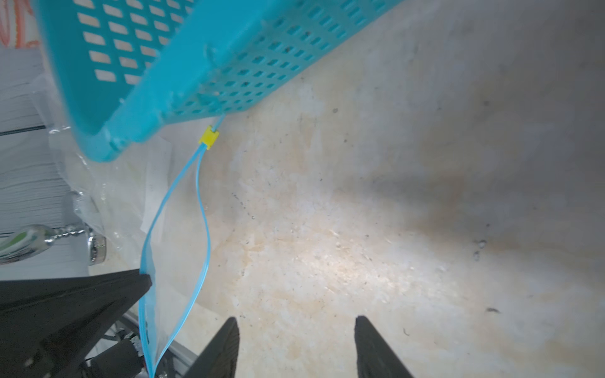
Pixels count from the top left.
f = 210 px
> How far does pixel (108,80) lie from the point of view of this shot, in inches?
about 4.8 inches
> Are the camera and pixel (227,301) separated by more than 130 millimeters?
yes
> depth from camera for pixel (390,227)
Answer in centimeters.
about 13.5 centimeters
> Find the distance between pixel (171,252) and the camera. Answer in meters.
about 0.295 meters
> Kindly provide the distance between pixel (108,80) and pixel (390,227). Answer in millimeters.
about 186 millimeters
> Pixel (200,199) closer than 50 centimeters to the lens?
yes
